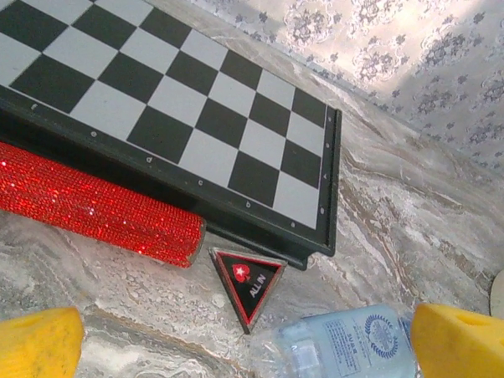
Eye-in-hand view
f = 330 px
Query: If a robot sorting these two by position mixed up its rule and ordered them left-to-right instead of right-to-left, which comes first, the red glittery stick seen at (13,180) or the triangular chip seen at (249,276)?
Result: The red glittery stick.
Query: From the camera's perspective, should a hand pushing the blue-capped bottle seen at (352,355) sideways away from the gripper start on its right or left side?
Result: Left.
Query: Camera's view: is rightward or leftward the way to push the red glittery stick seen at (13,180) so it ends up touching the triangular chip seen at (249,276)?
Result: Rightward.
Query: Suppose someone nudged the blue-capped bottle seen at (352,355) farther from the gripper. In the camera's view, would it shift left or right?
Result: Right.
